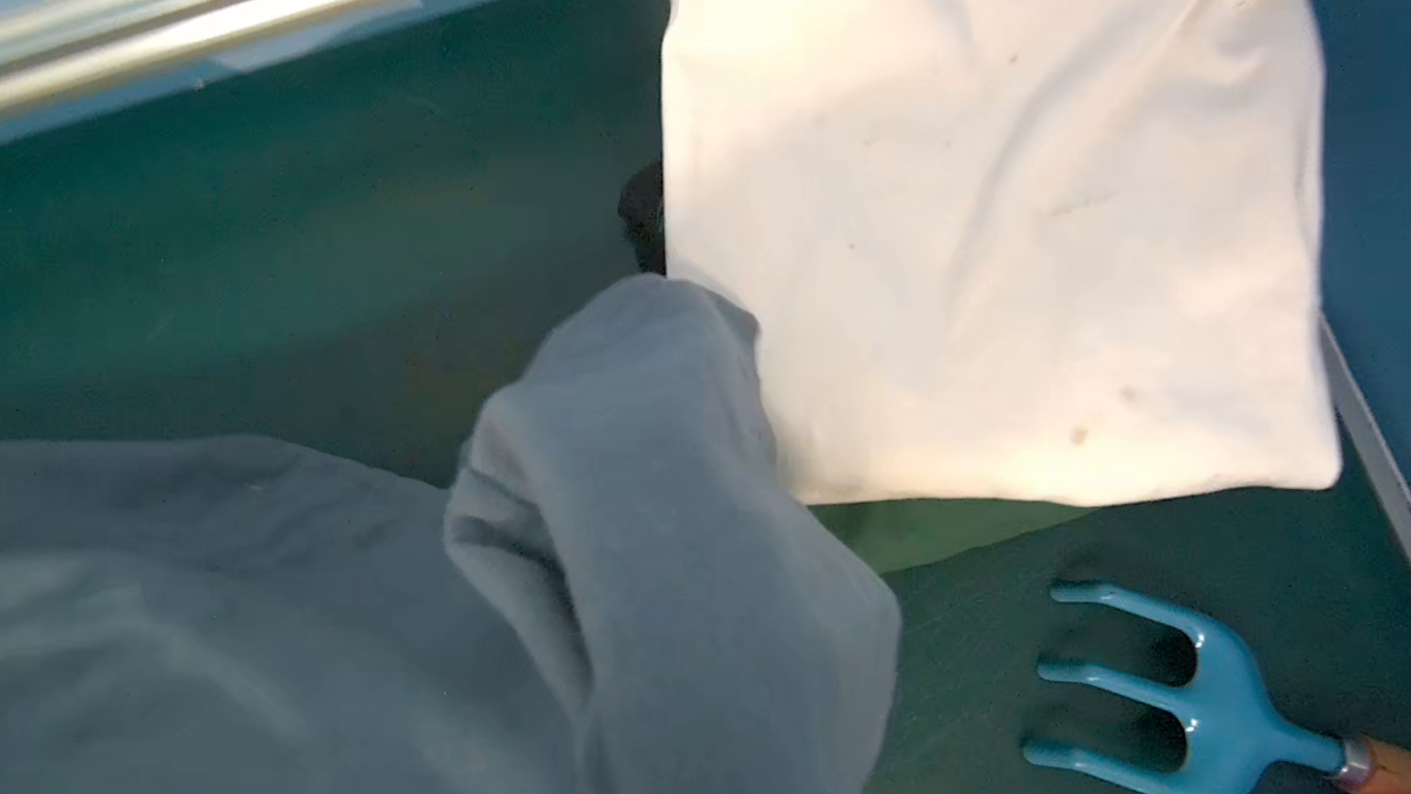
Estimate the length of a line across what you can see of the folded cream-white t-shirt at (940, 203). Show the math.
Real size ~ 24.1 cm
Edge pixels: (665, 212), (1322, 191)
Apparent size = sqrt((1322 - 665)**2 + (212 - 191)**2) = 657 px
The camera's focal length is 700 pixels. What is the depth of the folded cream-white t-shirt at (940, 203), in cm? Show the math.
Depth = focal length * real size / apparent size = 700 * 24.1 / 657 = 25.7 cm
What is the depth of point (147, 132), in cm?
40.0
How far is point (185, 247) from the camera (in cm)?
38.3
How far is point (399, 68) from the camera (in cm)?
39.6
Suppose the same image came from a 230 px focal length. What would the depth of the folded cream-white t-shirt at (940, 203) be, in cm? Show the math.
Depth = focal length * real size / apparent size = 230 * 24.1 / 657 = 8.4 cm
